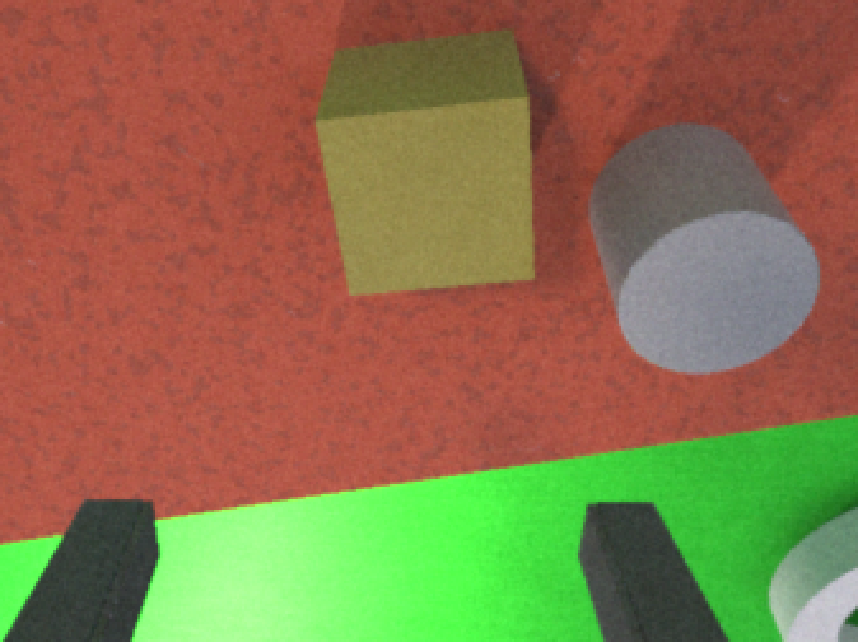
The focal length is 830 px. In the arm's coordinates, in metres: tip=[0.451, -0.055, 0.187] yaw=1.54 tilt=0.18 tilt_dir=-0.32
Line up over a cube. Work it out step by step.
Cube: at (429, 161)
Where the gripper would land: (396, 196)
Error right in the image ≈ 0.007 m
Error up in the image ≈ 0.009 m
Image right, in the arm's axes = (cos(yaw), sin(yaw)) = (cos(1.54), sin(1.54)) = (0.031, 1.000)
Image up, in the arm's axes = (-sin(yaw), cos(yaw)) = (-1.000, 0.031)
Move = error right × image right + error up × image up = 0.007 × (0.031, 1.000) + 0.009 × (-1.000, 0.031) = (-0.009, 0.007) m
Goal = tip + move = (0.451, -0.055) + (-0.009, 0.007) = (0.442, -0.048) m
Distance to move = √((-0.009)² + 0.007²) = 0.011 m
Lined up to begin with (within 0.02 m)? 0.011 < 0.02, so yes
